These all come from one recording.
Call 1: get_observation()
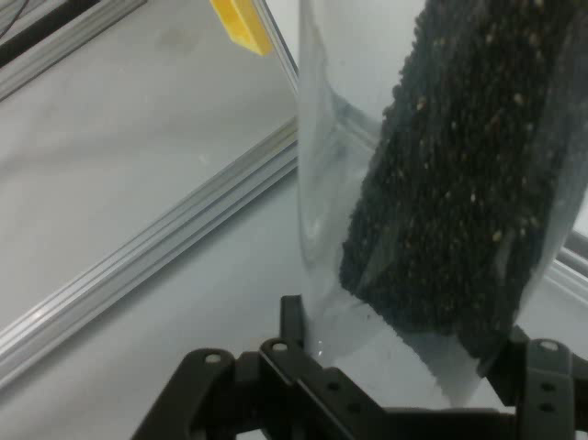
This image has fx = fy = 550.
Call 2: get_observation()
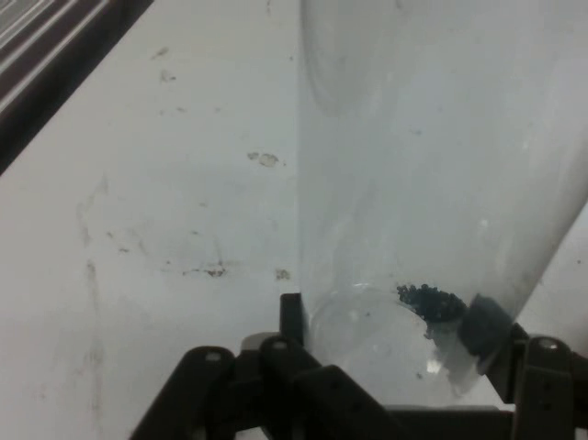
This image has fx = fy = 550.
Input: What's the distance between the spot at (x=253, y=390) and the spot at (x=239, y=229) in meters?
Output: 0.19 meters
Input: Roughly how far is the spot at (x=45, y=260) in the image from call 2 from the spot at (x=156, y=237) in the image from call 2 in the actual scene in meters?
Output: 0.06 meters
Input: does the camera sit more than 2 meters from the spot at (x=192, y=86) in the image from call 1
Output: no
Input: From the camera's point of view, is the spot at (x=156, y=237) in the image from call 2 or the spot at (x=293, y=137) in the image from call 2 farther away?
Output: the spot at (x=293, y=137) in the image from call 2
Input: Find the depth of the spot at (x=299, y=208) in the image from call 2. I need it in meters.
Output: 0.33 meters
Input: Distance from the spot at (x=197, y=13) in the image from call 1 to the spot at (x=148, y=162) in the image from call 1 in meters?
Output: 0.69 meters
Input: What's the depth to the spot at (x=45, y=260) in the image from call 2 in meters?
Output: 0.30 meters
